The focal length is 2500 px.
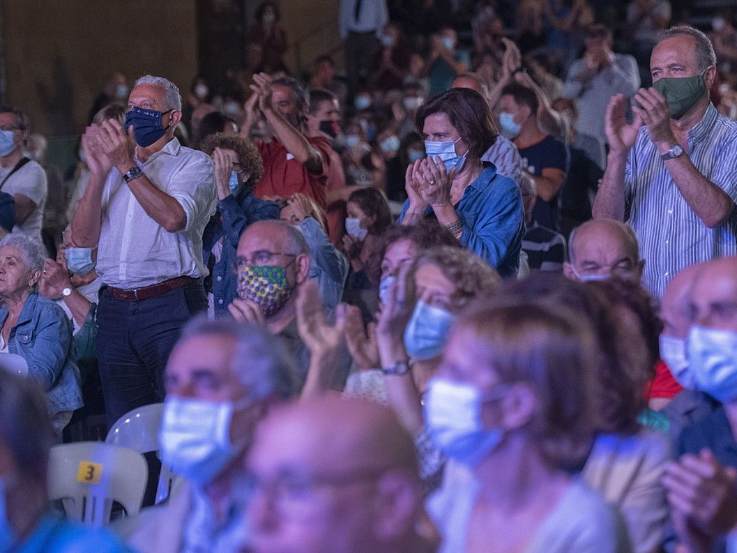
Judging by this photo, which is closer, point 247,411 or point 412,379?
point 247,411

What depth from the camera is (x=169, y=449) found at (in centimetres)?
496

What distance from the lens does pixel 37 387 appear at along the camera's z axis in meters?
4.49

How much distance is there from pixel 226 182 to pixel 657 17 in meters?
15.5

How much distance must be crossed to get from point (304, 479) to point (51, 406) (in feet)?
19.4

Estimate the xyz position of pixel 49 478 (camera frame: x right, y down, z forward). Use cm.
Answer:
(-87, 55, 682)

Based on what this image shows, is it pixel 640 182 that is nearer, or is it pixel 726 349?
pixel 726 349

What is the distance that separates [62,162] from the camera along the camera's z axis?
856 inches

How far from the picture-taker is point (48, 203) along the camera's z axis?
1722 cm

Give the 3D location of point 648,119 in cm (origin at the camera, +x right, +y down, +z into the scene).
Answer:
(85, -48, 757)

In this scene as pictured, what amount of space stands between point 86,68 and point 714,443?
2221 cm

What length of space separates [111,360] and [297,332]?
5.67 ft

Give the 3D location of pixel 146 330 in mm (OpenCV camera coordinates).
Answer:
(-797, 196, 8998)

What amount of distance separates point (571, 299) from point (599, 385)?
23 centimetres

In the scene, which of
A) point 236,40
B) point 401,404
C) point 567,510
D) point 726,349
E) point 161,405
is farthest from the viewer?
point 236,40

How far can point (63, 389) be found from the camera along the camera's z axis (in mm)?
9606

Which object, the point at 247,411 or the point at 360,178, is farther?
the point at 360,178

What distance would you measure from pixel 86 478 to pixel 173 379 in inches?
73.8

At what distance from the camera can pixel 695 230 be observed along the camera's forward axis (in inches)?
318

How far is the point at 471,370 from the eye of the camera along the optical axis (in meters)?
4.32

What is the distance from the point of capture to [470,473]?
4697 mm

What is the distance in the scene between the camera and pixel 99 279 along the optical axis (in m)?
11.0

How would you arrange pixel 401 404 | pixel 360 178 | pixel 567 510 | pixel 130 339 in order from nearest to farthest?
pixel 567 510 < pixel 401 404 < pixel 130 339 < pixel 360 178
